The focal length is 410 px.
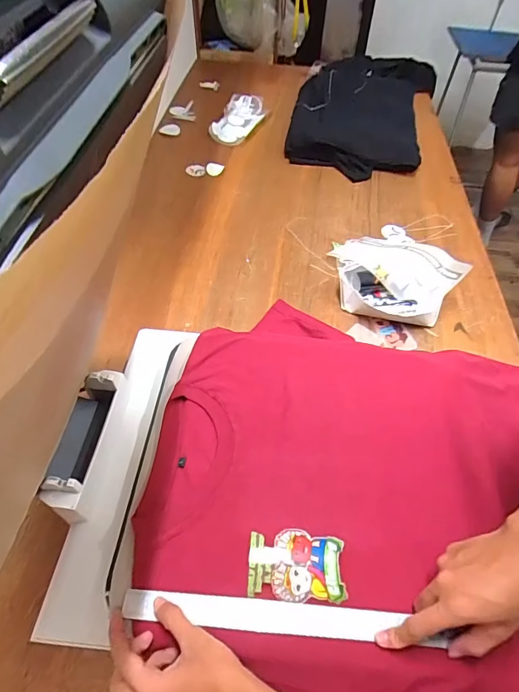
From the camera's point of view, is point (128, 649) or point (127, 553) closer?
point (128, 649)

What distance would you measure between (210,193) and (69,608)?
928 millimetres

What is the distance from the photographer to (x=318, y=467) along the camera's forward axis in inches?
20.21

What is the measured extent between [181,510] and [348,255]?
633mm

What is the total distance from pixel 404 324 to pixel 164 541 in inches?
22.80

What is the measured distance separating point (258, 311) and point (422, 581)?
1.707 ft

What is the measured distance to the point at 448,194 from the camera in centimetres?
109.9

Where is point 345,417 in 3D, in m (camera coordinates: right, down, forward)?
(0.118, 0.098, 0.554)

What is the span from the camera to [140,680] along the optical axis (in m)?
0.349

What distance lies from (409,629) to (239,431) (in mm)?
272

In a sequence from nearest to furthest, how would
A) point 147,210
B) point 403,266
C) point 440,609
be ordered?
point 440,609 < point 403,266 < point 147,210

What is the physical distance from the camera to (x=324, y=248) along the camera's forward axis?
91.6 cm

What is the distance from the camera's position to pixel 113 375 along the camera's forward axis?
0.543m

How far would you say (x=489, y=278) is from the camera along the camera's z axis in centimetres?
90.0

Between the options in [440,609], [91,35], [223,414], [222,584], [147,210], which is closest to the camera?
[91,35]

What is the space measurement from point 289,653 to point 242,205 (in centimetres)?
84.8

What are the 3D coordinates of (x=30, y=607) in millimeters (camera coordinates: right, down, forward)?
(-284, 324, 502)

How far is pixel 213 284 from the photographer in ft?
2.748

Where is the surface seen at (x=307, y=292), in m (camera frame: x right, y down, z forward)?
(0.099, -0.111, 0.840)

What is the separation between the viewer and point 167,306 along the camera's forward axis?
794 mm

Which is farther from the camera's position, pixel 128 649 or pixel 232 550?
pixel 232 550

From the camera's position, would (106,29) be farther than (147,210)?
No

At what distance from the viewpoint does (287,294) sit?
2.722ft
